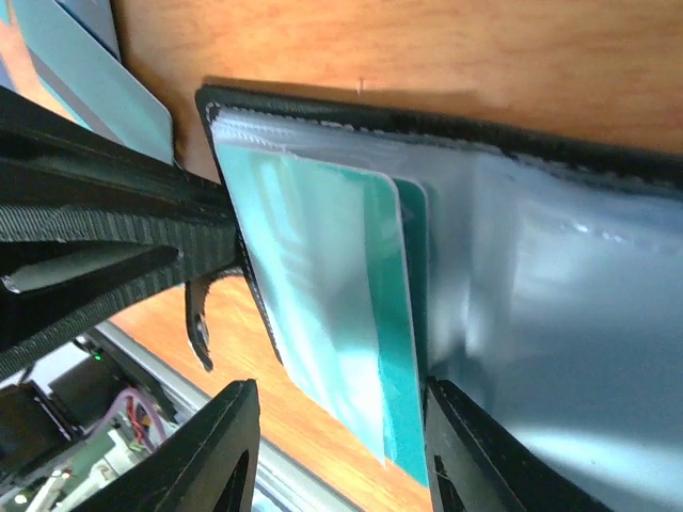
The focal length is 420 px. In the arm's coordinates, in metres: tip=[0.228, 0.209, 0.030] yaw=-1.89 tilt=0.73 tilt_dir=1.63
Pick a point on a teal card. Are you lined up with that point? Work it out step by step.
Teal card: at (320, 277)
Going straight down, the gripper lands at: (371, 368)
Offset right in the image ≈ -0.016 m
Offset up in the image ≈ 0.021 m
Image right, in the arm's axes = (cos(yaw), sin(yaw)) = (cos(-1.89), sin(-1.89)) = (-0.314, -0.949)
Image up, in the arm's axes = (-sin(yaw), cos(yaw)) = (0.949, -0.314)
Move = offset right · image right + offset up · image up = -0.016 · (-0.314, -0.949) + 0.021 · (0.949, -0.314) = (0.025, 0.009) m
Target = tip + move = (0.228, 0.209) + (0.025, 0.009) = (0.253, 0.218) m
Distance to move = √(0.025² + 0.009²) = 0.027 m
Lined up (within 0.02 m)? 0.027 ≥ 0.02, so no
